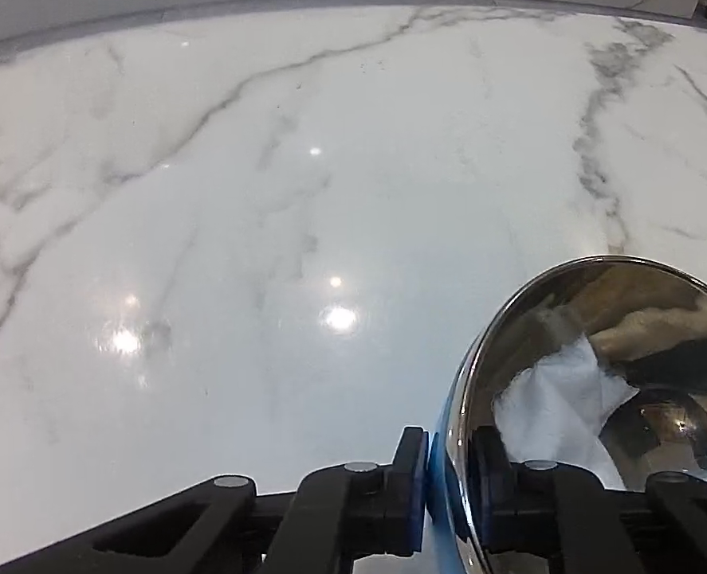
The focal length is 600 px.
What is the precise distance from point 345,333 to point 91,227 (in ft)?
0.466

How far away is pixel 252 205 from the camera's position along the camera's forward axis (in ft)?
0.937

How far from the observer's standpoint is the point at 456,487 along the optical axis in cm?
11.2

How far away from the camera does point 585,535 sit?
74 millimetres

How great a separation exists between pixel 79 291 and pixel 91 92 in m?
0.167

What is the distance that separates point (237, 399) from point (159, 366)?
3.7 centimetres

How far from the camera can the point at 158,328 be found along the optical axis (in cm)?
24.1

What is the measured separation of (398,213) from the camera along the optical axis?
11.18 inches

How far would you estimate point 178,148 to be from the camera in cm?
31.2

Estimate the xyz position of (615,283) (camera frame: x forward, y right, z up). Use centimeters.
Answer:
(16.1, 7.6, 0.1)

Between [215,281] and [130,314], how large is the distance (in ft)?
0.133

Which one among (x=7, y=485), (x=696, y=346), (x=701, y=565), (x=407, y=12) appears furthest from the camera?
(x=407, y=12)

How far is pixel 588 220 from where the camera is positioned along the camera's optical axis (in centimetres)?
28.6

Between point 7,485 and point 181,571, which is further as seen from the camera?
point 7,485

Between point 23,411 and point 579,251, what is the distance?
262 millimetres

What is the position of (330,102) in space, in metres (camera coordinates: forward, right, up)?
(0.340, -0.016, 0.108)

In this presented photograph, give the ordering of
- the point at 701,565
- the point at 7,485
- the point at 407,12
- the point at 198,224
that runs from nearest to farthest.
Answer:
the point at 701,565 < the point at 7,485 < the point at 198,224 < the point at 407,12

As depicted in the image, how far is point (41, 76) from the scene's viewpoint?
14.37 inches

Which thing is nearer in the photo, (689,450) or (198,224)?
(689,450)

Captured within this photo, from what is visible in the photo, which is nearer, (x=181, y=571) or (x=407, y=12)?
(x=181, y=571)

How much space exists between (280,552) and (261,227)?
213mm

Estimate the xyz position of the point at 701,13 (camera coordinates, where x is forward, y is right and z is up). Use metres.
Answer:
(1.405, 0.994, 0.831)

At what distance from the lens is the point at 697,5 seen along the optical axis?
4.598 ft
